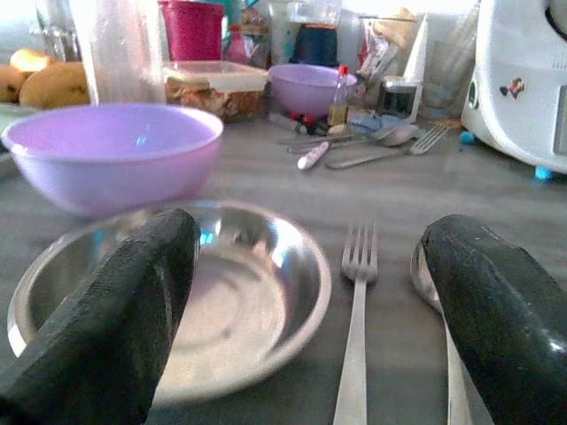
[INFO] sensor-to-steel plate at (240, 300) distance: 19.6 centimeters.
[INFO] measured depth of the fork at (354, 319): 18.7 centimeters.
[INFO] d(the spot at pixel (262, 199), the spot at pixel (502, 165)): 32.1 centimeters.
[INFO] foreground pick, the spot at pixel (262, 199) vs the spot at pixel (547, 52): The spot at pixel (262, 199).
[INFO] the spot at pixel (502, 165) z distance from camera: 44.1 centimeters.
[INFO] the spot at pixel (94, 288) vs the spot at pixel (484, 50) farther: The spot at pixel (484, 50).
[INFO] Distance (the steel plate at (240, 300), the fork at (354, 319)): 6.2 centimeters.
[INFO] depth to the spot at pixel (34, 212): 27.0 centimeters.
